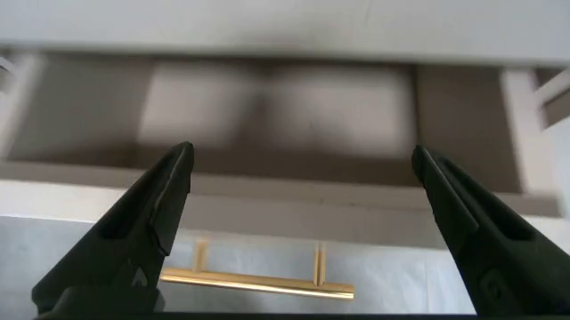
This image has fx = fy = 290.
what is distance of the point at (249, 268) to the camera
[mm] 629mm.
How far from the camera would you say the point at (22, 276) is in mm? 650mm.
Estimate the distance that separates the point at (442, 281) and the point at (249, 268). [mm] 405mm.
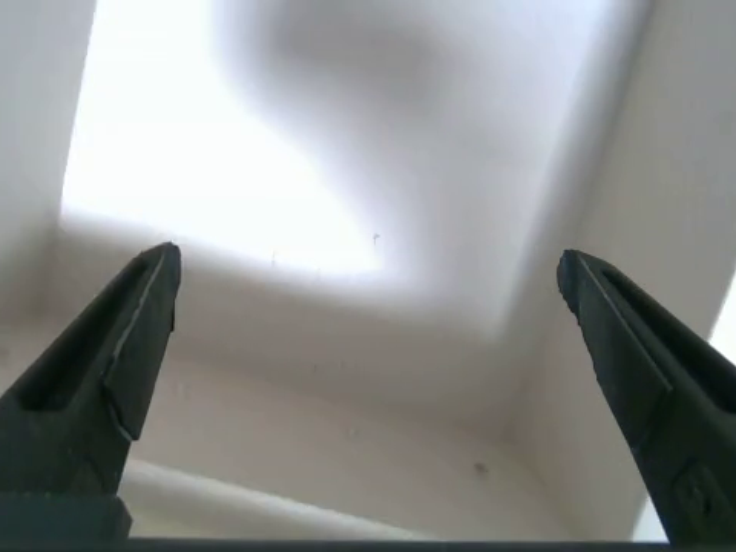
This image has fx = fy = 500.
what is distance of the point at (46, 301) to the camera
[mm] 326mm.
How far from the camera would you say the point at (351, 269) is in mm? 339mm.
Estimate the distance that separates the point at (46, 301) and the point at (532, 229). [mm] 325mm.
